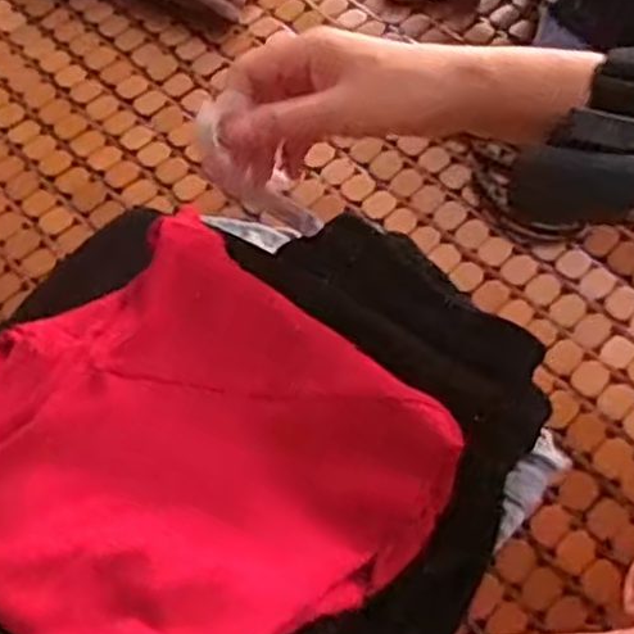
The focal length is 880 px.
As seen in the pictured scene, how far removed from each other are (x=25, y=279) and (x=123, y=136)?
0.424ft

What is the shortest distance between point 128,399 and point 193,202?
20.3 cm

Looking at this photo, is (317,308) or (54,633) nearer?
(54,633)

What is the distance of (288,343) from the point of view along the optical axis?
43.7 cm

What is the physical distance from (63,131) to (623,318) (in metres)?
0.396

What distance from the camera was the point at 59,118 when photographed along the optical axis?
0.610 m

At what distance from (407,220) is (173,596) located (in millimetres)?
318

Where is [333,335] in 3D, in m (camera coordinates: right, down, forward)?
(0.007, 0.008, 0.438)

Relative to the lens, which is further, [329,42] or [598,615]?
[598,615]

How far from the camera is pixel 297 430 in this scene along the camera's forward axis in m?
0.422

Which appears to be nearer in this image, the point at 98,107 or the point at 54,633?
the point at 54,633

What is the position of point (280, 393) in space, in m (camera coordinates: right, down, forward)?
(-0.019, 0.036, 0.430)

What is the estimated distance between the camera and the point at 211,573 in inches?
15.06

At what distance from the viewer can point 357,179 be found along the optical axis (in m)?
0.609

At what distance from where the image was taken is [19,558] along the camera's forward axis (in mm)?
383

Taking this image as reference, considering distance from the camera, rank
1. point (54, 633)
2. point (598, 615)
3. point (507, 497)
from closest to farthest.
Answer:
point (54, 633)
point (507, 497)
point (598, 615)

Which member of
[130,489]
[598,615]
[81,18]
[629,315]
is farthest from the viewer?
[81,18]

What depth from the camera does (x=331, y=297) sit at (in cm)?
47.0

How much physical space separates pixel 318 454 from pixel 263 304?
8.0 centimetres

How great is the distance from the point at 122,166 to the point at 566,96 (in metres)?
0.312

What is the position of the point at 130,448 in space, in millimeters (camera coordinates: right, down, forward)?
(-89, 62, 415)

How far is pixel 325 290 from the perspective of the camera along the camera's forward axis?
0.470m

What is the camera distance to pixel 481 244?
1.956ft
